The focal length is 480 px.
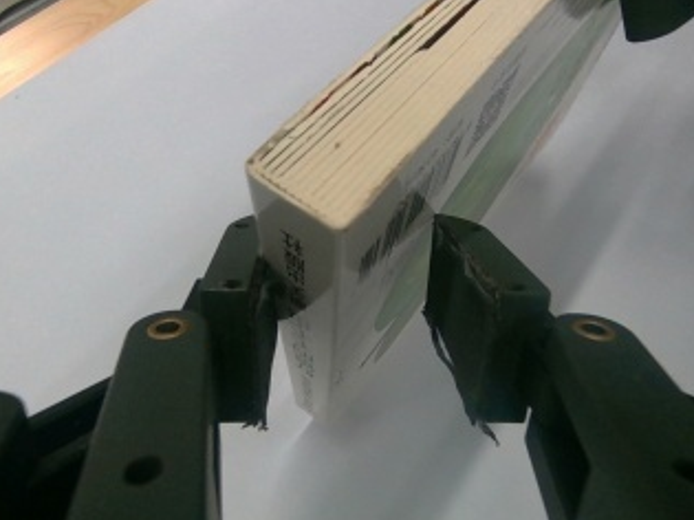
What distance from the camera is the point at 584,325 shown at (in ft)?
0.254

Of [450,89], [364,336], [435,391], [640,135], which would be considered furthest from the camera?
[640,135]

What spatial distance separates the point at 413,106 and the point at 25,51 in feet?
1.244

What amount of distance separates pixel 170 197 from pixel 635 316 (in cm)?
22.8

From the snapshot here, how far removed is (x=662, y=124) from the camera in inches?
10.62

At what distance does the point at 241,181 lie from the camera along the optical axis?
251 mm

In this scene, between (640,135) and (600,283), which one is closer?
(600,283)

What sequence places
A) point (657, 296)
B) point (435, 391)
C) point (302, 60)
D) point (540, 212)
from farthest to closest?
point (302, 60), point (540, 212), point (657, 296), point (435, 391)

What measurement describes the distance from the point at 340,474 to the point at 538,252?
0.441 feet

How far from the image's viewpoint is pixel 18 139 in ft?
0.882

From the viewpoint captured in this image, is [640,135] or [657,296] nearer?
[657,296]

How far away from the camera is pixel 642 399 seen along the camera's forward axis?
62mm

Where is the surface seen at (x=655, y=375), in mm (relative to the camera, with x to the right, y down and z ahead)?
(42, 16, 67)

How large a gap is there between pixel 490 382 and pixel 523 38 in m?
0.067

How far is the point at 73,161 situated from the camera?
26.0cm

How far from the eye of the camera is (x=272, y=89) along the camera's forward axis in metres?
0.287

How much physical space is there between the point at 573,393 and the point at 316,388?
0.091m

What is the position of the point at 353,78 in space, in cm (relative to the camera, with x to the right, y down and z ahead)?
(0.1, -3.2, 8.5)

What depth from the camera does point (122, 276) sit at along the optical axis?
22.3 cm

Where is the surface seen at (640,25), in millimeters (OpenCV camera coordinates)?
(97, -78, 163)

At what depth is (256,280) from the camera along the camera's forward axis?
0.282 feet

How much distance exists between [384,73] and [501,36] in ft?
0.082

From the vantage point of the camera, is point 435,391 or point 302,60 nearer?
point 435,391
